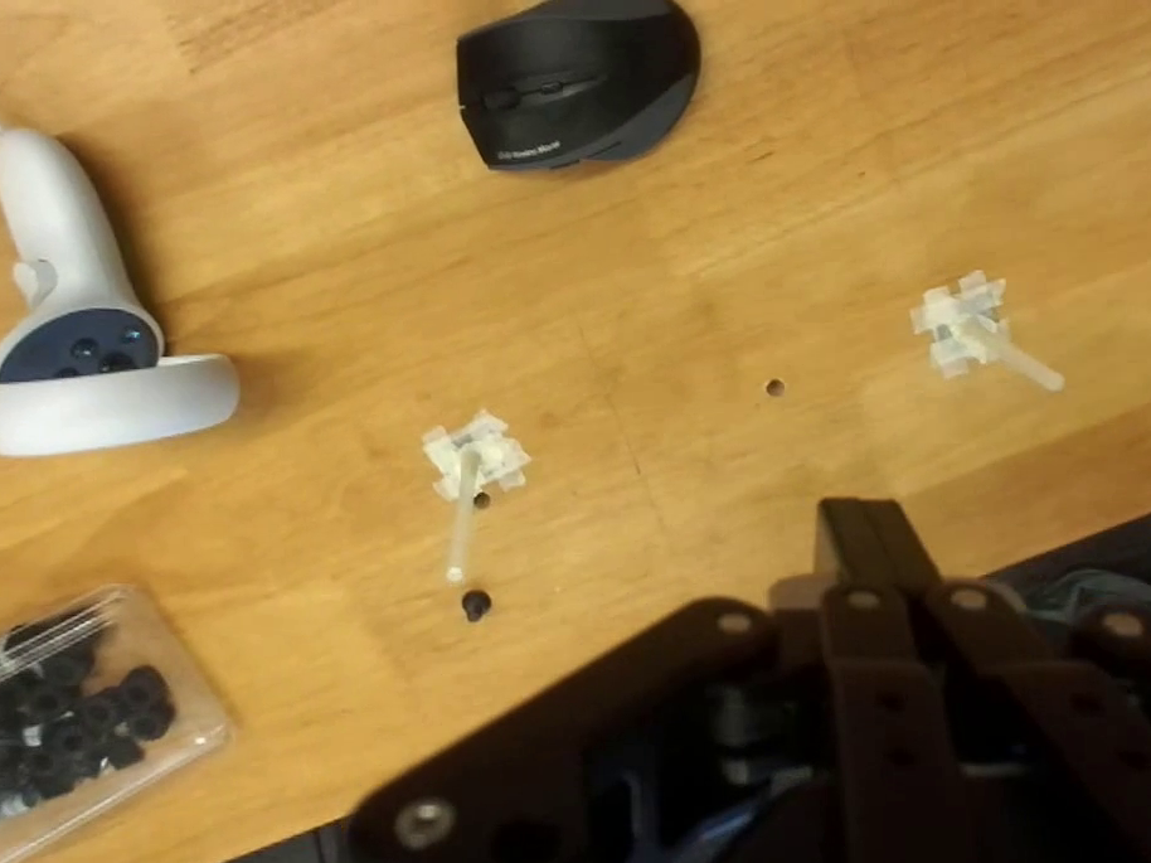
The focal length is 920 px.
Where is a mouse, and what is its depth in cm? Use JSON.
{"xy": [579, 71], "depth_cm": 37.0}
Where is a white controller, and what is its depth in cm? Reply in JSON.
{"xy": [82, 386], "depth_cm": 34.3}
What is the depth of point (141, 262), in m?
0.410
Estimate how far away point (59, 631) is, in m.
0.465
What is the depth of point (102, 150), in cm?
39.1
